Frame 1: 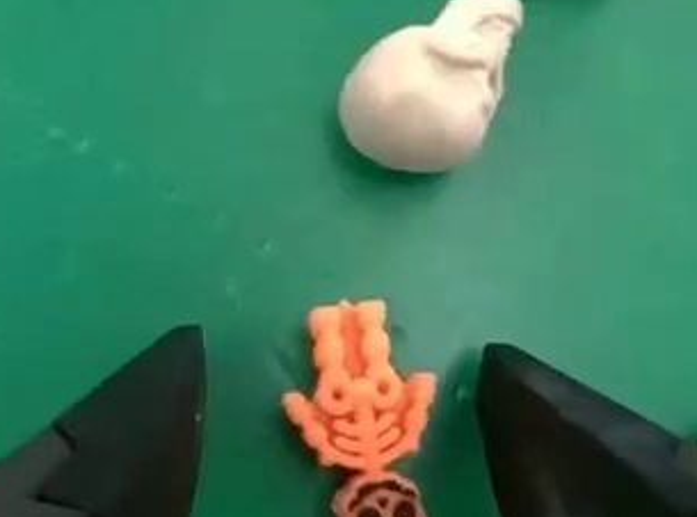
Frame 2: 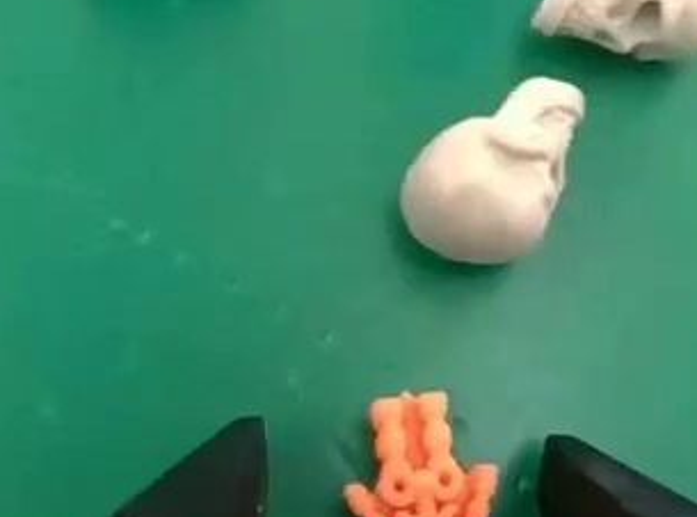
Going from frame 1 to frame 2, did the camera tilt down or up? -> up
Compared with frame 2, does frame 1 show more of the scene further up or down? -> down
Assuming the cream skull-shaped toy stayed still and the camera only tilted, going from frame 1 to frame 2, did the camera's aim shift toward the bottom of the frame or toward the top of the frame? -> toward the top of the frame
